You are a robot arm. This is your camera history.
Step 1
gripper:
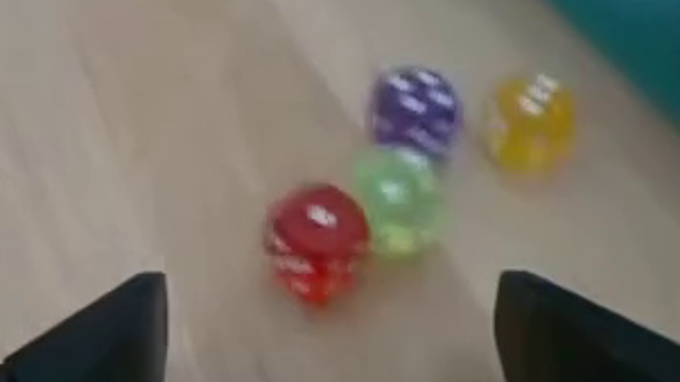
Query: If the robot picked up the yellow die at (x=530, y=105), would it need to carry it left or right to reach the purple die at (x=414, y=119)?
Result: Left.
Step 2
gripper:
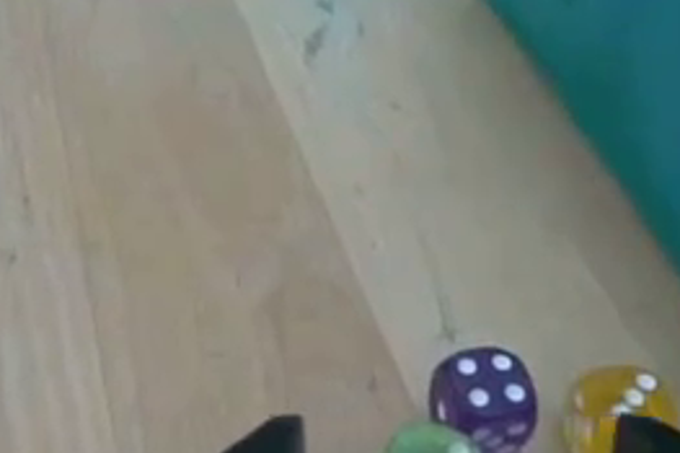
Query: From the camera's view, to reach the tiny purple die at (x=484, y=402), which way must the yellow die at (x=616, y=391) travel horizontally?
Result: Left.
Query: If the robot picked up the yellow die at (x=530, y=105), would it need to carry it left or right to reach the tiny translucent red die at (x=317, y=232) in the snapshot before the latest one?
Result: Left.
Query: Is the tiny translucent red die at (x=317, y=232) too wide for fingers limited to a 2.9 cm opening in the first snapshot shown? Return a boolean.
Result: False
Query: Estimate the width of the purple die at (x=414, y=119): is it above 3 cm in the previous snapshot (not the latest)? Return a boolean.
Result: False
